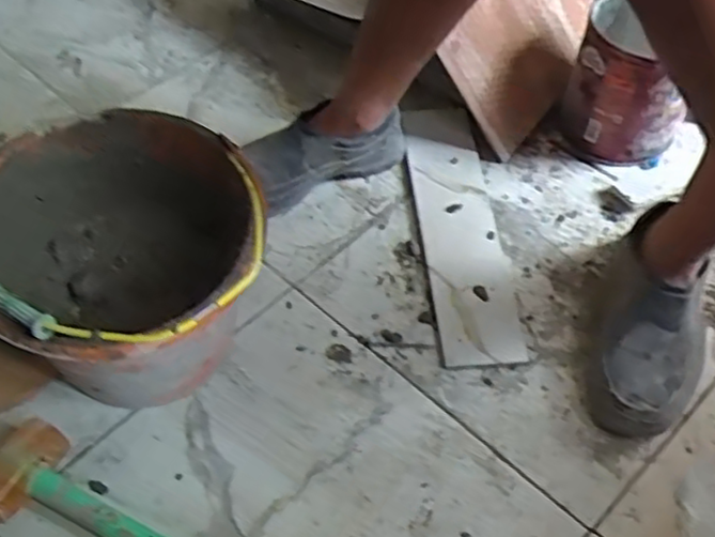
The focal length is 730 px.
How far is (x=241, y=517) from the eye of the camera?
669 mm

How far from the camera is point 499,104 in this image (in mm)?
969

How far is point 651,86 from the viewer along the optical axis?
2.943ft

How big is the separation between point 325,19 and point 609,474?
0.82 metres

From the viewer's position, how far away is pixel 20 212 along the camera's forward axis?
704 millimetres

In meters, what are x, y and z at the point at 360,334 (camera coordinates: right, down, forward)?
(0.003, 0.073, 0.807)

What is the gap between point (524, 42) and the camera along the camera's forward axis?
0.98 metres

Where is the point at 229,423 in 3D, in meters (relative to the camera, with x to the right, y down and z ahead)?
(-0.131, 0.158, 0.729)

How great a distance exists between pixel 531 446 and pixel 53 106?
2.708 ft

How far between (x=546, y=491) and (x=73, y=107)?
801mm

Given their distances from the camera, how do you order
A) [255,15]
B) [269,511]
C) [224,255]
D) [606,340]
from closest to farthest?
1. [269,511]
2. [606,340]
3. [224,255]
4. [255,15]

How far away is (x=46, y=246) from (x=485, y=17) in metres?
0.59

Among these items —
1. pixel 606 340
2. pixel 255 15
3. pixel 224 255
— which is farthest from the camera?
pixel 255 15

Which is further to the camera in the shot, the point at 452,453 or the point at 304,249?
the point at 304,249

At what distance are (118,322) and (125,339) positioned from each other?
0.777 ft

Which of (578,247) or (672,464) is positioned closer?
(672,464)

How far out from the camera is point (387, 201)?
926mm

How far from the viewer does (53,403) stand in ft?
2.36

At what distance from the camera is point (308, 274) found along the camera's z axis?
2.805ft

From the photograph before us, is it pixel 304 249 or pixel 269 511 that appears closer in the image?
pixel 269 511

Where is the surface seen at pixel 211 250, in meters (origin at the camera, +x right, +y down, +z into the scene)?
(-0.168, -0.020, 0.831)

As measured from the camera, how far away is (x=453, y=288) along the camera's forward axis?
837 millimetres

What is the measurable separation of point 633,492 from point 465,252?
319mm
